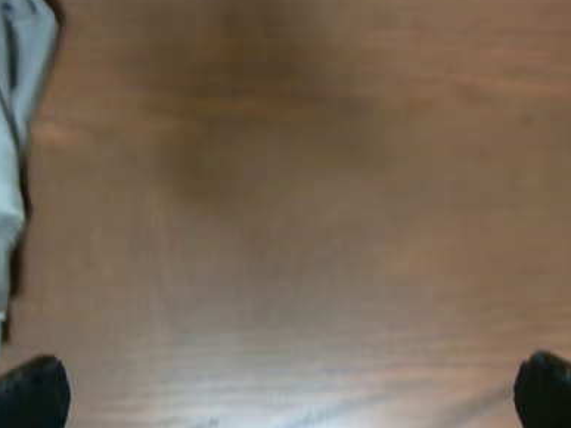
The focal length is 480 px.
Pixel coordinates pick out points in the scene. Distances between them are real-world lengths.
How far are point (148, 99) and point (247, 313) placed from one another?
15.0 centimetres

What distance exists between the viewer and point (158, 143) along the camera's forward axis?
306 millimetres

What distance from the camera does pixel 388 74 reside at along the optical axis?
32.2cm

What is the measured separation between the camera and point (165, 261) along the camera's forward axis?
298 mm

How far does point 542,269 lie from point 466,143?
97mm

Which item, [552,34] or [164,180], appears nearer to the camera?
[164,180]

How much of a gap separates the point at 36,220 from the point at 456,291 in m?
0.27

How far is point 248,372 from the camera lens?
0.967 feet

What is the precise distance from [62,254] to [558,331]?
1.052 feet

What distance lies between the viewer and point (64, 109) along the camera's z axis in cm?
30.4

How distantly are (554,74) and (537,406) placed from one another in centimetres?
31.1

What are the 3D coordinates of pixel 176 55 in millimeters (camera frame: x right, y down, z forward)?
(-71, -104, 313)

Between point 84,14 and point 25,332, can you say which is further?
point 84,14

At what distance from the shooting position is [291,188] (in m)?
0.31

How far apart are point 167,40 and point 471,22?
0.686 feet

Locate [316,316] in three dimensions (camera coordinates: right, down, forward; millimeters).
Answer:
(20, 64, 301)

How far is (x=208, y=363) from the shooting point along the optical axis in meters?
0.29

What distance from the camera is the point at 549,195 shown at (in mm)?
320

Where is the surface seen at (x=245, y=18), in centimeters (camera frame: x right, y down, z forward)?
(-2.6, -13.1, 31.9)

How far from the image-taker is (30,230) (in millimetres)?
294
